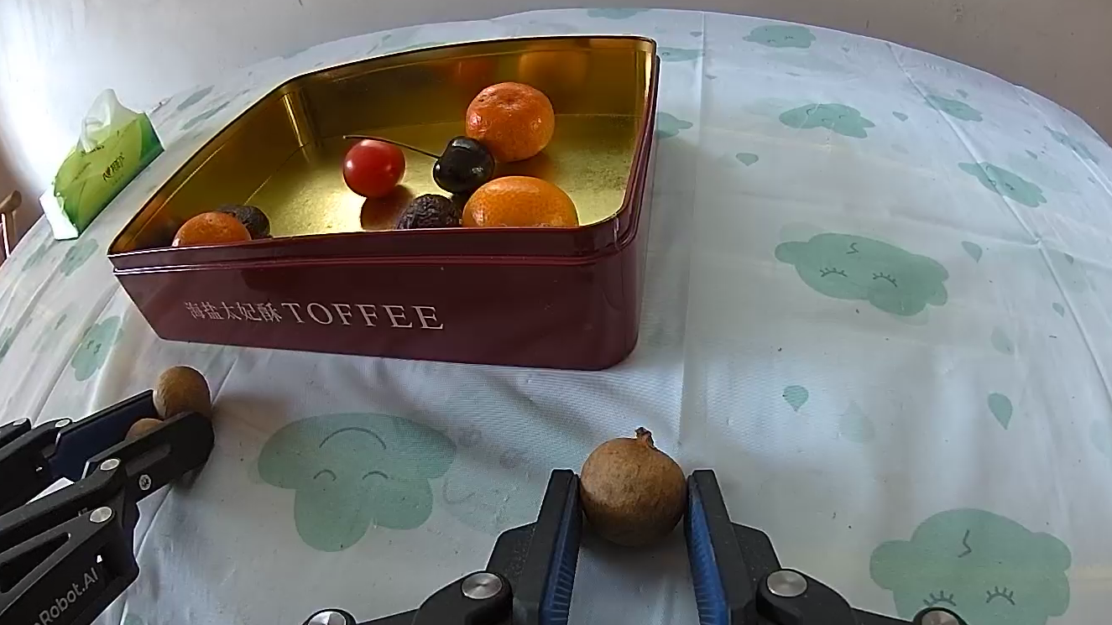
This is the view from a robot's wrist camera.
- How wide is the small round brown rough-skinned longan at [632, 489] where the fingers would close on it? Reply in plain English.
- For the small round brown rough-skinned longan at [632, 489], the width is 2.3 centimetres.
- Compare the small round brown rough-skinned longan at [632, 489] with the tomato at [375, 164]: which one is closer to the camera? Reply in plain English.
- Of the small round brown rough-skinned longan at [632, 489] and the tomato at [375, 164], the shallower in depth is the small round brown rough-skinned longan.
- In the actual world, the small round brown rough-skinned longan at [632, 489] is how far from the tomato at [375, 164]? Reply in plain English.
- A straight line from the small round brown rough-skinned longan at [632, 489] to the tomato at [375, 164] would be 19.3 centimetres long.
